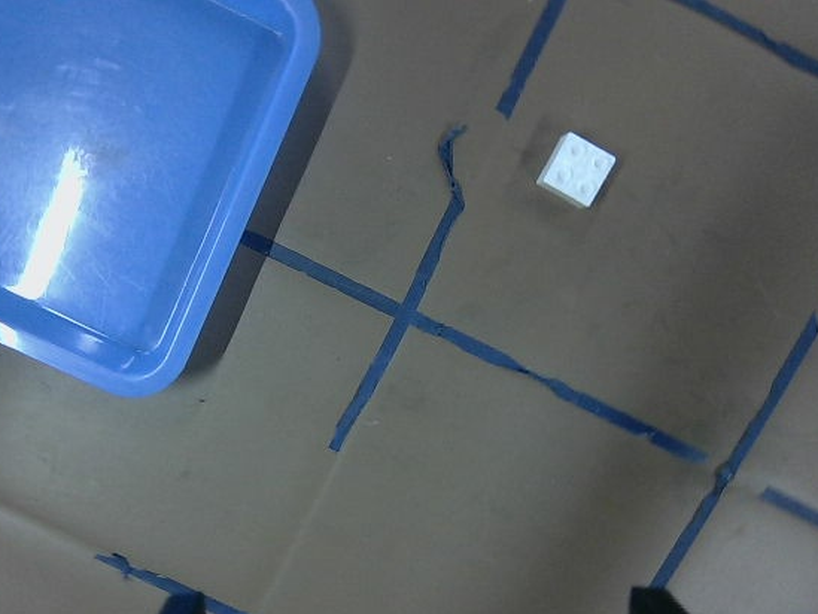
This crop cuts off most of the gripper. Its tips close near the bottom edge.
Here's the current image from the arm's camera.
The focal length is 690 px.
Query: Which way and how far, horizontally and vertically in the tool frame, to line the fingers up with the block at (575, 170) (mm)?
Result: right: 113; up: 144
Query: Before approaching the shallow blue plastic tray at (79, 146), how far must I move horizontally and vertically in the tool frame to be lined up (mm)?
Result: left: 188; up: 163
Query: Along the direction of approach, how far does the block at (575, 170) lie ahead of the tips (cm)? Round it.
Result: 26
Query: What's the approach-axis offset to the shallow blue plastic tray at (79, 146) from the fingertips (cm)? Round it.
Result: 28
